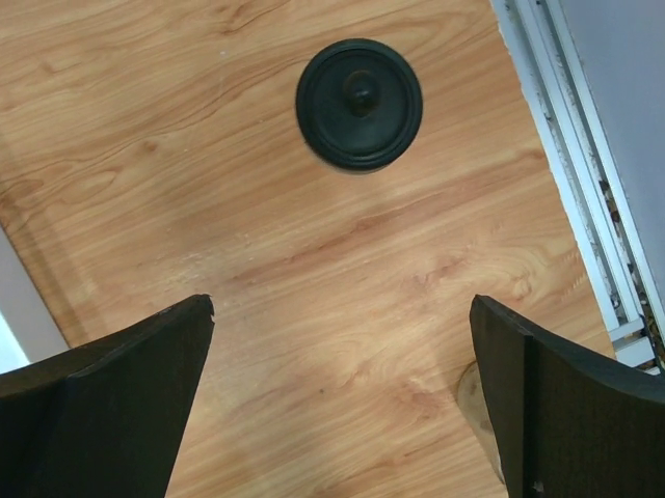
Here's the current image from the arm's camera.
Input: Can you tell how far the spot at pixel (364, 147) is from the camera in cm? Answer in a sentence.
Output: The camera is separated from the spot at pixel (364, 147) by 21.4 centimeters.
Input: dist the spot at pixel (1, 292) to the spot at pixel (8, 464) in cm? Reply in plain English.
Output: Straight-line distance, the spot at pixel (1, 292) to the spot at pixel (8, 464): 29.4 centimeters.
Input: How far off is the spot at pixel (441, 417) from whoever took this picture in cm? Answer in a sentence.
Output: The distance between the camera and the spot at pixel (441, 417) comes out to 35.1 centimeters.
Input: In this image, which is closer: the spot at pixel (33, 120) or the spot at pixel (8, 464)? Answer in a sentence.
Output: Of the spot at pixel (33, 120) and the spot at pixel (8, 464), the lower depth value goes to the spot at pixel (8, 464).
